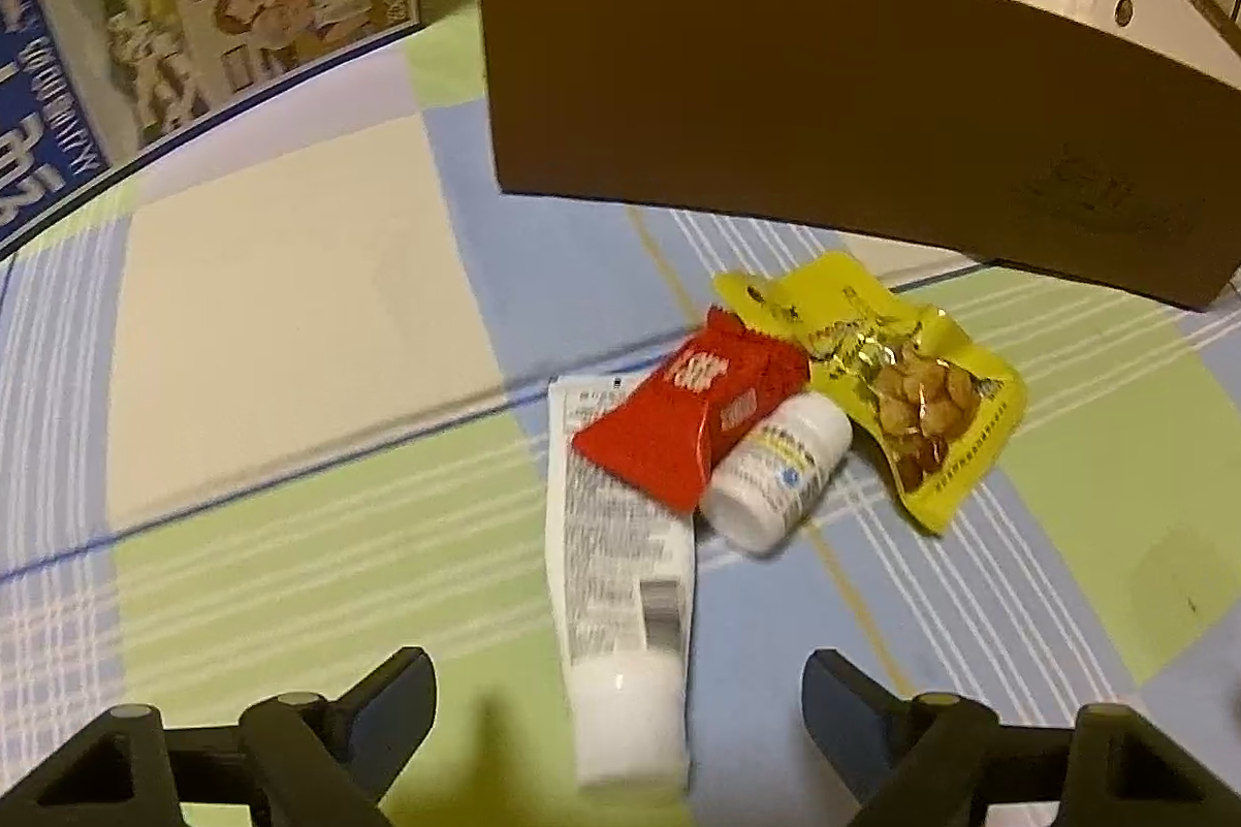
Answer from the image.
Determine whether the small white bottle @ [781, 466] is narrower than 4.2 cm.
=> Yes.
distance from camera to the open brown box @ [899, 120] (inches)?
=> 9.5 in.
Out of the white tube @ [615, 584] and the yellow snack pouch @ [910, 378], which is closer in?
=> The white tube.
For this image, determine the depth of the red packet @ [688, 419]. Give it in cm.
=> 21.0 cm.
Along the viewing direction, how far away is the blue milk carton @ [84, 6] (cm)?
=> 22.4 cm.
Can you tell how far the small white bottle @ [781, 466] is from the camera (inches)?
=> 8.3 in.
